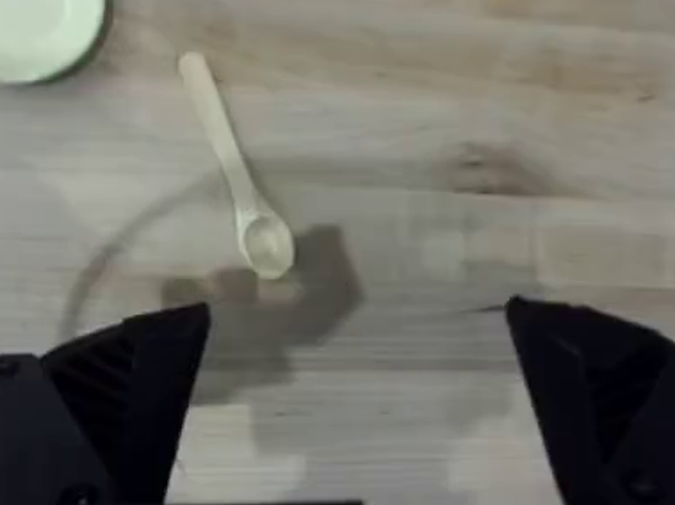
Prompt: I'd like the distance from the camera to point column 439, row 109. (in millimeters)
Response: 327 mm.

Prompt: What distance is point column 223, row 338 from the camera at? (in millimeters)
Response: 309 mm.

Prompt: Relative to the camera, is point column 601, row 68 nearer than point column 82, row 132?
Response: No.

Prompt: how far point column 601, row 68 from point column 223, row 338
(in millimeters)
Response: 240 mm.

Prompt: Depth estimate for point column 75, row 180, please. (in millimeters)
Response: 297 mm.

